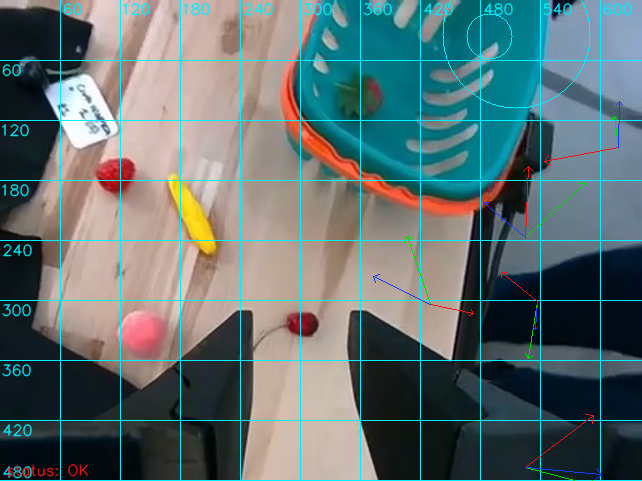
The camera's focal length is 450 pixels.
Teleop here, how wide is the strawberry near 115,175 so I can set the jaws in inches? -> 1.0 inches.
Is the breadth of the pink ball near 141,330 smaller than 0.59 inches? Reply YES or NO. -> NO.
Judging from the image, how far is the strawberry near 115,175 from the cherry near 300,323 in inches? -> 6.8 inches.
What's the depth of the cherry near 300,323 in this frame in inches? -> 13.5 inches.
